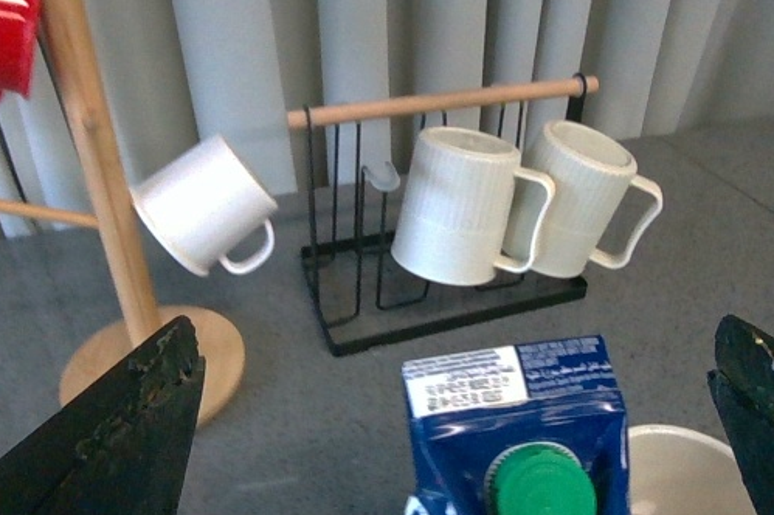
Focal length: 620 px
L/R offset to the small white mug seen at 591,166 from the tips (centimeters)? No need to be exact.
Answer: 13cm to the right
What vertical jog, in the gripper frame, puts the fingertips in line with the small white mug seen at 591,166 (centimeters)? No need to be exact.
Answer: 13cm down
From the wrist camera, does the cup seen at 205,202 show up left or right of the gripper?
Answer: left
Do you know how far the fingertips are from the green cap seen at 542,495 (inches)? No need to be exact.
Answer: 5in
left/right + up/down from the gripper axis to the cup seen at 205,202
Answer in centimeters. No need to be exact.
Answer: 12cm to the left; 13cm down
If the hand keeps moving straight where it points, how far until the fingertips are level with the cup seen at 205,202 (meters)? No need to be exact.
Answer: 0.25m
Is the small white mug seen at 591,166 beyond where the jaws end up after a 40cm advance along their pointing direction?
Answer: no
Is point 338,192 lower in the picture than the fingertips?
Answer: no
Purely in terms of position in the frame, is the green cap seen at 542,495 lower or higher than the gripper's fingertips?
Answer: lower
